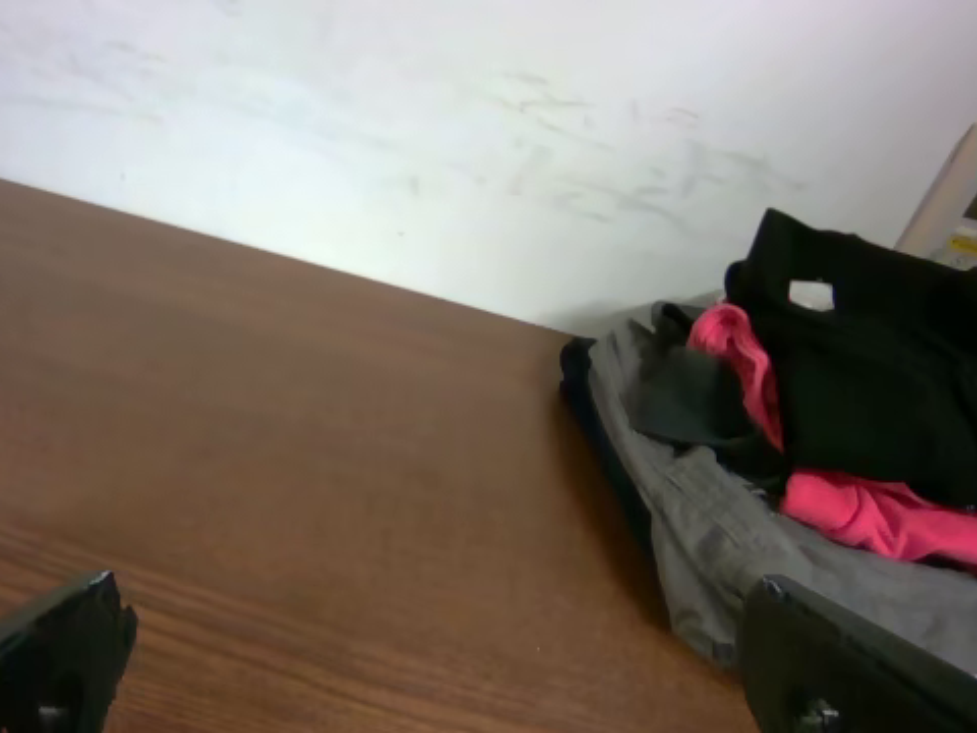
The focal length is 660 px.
Query: Is the black garment @ [933, 389] positioned to the left or right of the gripper in this frame?
(A) right
(B) left
Result: (A)
Query: how far in front of the tool tip is the black garment @ [933, 389], along the approach
(A) 22.1 centimetres
(B) 4.6 centimetres
(C) 7.8 centimetres
(D) 13.1 centimetres
Result: (A)
